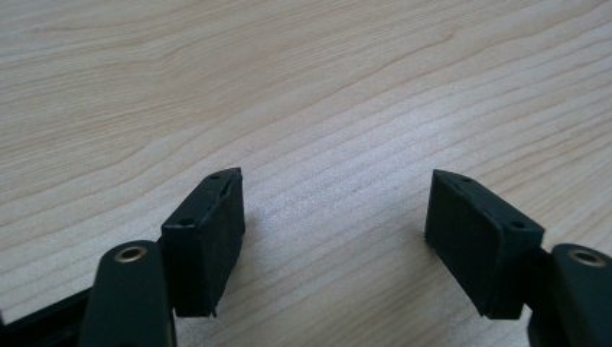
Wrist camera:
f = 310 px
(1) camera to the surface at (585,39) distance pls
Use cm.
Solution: 16.1 centimeters
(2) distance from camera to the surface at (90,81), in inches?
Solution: 5.5 inches
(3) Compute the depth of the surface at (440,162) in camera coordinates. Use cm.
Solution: 12.2 centimeters
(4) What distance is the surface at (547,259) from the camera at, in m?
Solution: 0.064 meters
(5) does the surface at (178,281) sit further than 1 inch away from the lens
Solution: yes
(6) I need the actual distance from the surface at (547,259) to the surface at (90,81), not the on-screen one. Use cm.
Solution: 17.6 centimeters
